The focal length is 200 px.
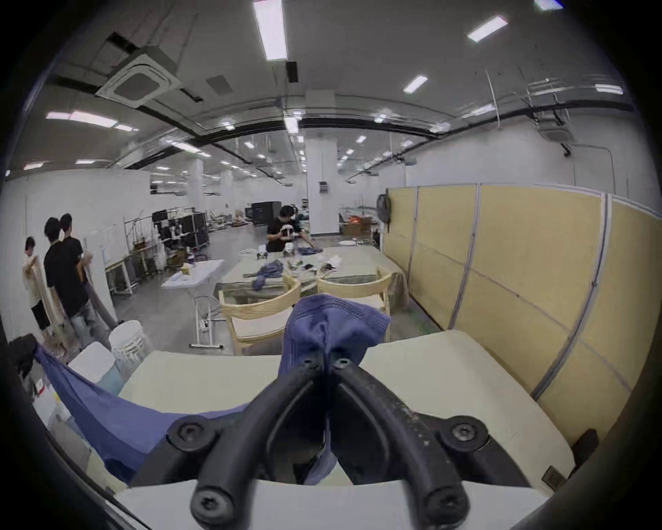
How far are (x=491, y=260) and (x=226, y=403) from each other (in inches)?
68.96

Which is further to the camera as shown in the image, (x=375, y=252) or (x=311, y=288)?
(x=375, y=252)

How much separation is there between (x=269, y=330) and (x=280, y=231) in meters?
2.067

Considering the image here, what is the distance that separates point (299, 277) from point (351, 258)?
821mm

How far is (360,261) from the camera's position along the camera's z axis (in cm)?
236.0

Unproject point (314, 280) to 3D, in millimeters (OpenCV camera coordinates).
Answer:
(-163, 143, 1922)

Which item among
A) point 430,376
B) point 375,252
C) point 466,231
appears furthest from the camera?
point 375,252

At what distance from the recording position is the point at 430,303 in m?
1.888

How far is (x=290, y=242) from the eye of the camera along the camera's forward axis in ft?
9.119

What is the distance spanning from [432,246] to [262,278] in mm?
1782

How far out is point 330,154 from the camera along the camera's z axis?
228.31 inches

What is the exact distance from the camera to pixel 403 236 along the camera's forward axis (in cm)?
251.1

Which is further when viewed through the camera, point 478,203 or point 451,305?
point 451,305

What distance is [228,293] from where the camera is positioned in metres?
1.869

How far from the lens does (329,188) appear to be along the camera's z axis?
614.9 cm

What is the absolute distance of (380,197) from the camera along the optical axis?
114.80 inches

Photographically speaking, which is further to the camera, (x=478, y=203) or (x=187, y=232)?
(x=187, y=232)

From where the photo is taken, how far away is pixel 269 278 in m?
1.940

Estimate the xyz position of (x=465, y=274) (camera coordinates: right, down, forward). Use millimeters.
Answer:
(1101, 70, 1355)

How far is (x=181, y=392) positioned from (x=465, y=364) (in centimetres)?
140.2

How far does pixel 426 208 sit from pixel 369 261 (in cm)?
91.4

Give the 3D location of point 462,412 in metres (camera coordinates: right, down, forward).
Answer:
(0.525, 0.585, 0.515)

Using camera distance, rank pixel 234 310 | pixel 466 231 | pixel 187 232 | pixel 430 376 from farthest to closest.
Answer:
pixel 187 232 > pixel 466 231 > pixel 234 310 > pixel 430 376
